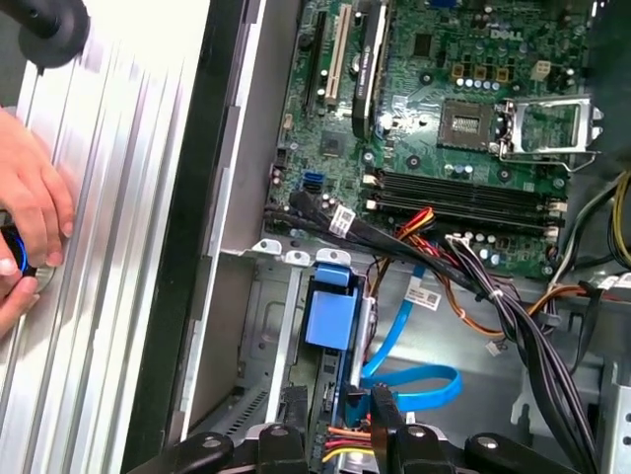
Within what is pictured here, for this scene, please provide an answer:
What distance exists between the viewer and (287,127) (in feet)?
1.132

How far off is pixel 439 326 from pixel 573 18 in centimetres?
28.2

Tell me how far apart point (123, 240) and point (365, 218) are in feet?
0.772

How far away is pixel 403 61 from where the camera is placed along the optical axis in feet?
1.116

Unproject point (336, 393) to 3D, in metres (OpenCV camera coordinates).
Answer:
(0.012, 0.077, 0.197)

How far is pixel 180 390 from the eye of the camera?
0.619ft

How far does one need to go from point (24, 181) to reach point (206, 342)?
0.800ft

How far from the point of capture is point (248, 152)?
11.13 inches

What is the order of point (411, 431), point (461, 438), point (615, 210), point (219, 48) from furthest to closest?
point (461, 438)
point (615, 210)
point (219, 48)
point (411, 431)

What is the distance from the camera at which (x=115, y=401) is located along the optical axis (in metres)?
0.369

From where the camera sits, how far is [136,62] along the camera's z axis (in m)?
0.394

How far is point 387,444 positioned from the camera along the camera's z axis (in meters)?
0.110

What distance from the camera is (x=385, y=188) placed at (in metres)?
0.327

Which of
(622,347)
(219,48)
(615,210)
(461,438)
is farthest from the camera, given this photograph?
(461,438)

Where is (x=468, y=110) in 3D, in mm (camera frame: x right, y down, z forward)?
(131, -111, 329)

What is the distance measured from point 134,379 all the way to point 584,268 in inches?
16.09

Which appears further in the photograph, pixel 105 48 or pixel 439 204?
pixel 105 48

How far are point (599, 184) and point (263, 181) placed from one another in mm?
278

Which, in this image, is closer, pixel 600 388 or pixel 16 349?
pixel 600 388

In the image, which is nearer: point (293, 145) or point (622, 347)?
point (622, 347)

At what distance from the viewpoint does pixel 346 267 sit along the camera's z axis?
0.195 meters

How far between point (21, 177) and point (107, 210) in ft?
0.247

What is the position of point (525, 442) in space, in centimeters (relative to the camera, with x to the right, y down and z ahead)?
(17.7, 16.7, 32.1)
